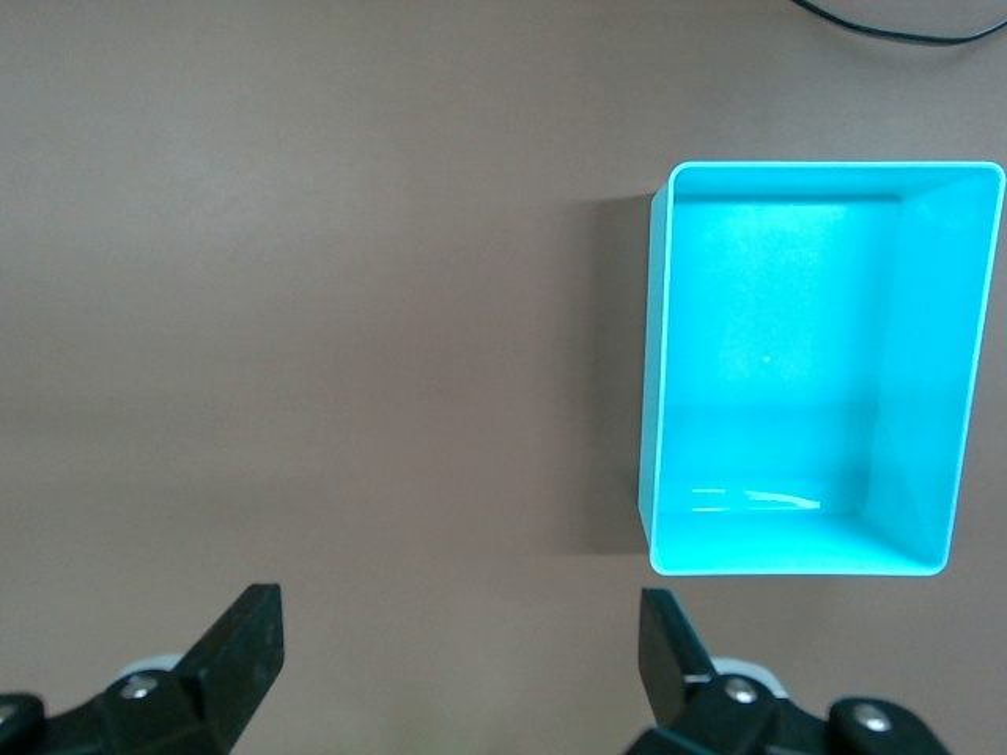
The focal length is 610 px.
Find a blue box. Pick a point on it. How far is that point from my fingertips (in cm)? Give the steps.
Where the fingertips would meet: at (467, 601), depth ~ 16.4 cm
Blue box: at (815, 290), depth ~ 54.6 cm
Ahead = object depth - fingertip depth = 54.6 - 16.4 = 38.2 cm
Right of the fingertips ~ 28.9 cm
Down from the fingertips ~ -14.1 cm
Straight-line distance = sqrt(ahead**2 + right**2 + down**2) = sqrt(38.2**2 + 28.9**2 + (-14.1)**2) = 49.9 cm
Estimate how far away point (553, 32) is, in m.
0.509
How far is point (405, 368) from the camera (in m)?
0.565
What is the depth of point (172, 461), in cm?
58.5
